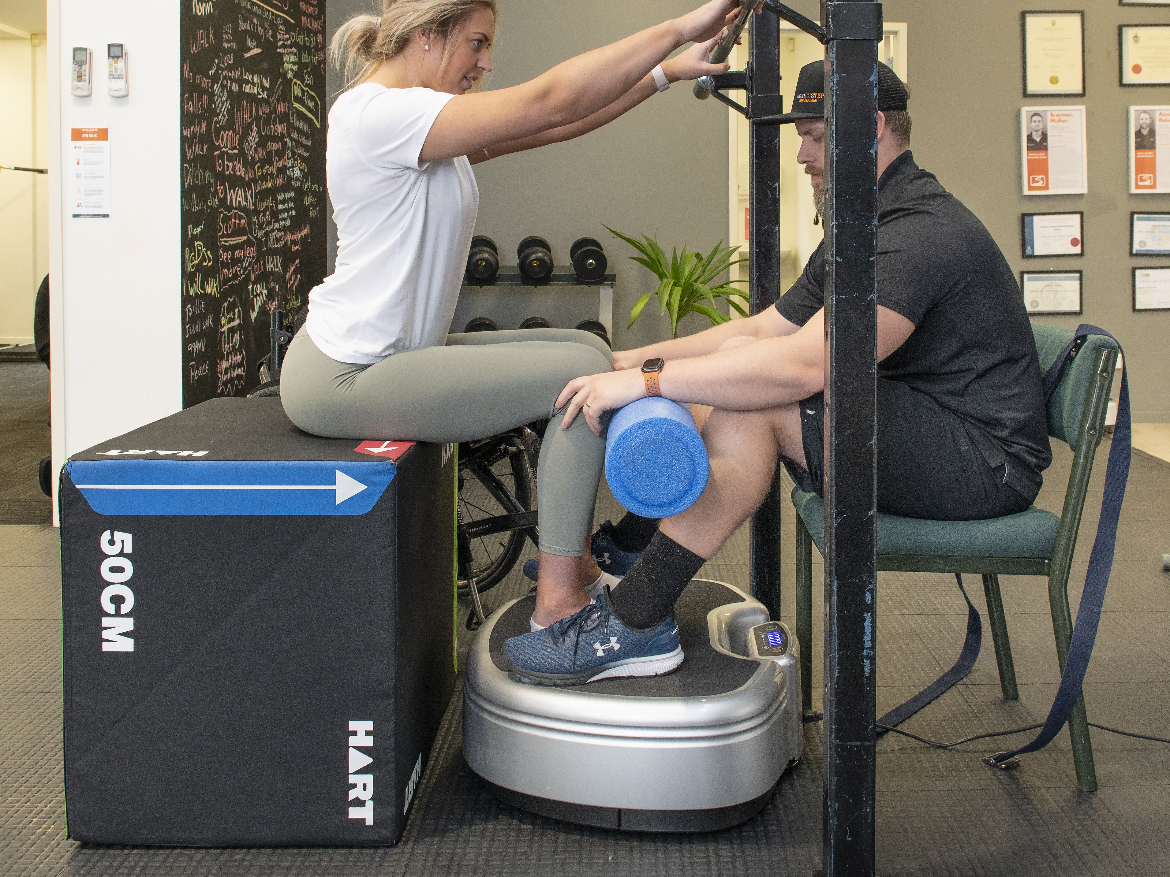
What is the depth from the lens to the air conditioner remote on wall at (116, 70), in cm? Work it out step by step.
Edges: (115, 42), (117, 97)
Actual size across the line of sight ≈ 16.4 cm
Size in pixels = √((117 − 115)² + (97 − 42)²) = 55 px
Focal length ≈ 1040 px
Depth = focal length × actual size ÷ size in pixels = 1040 × 16.4 ÷ 55 = 310.1 cm
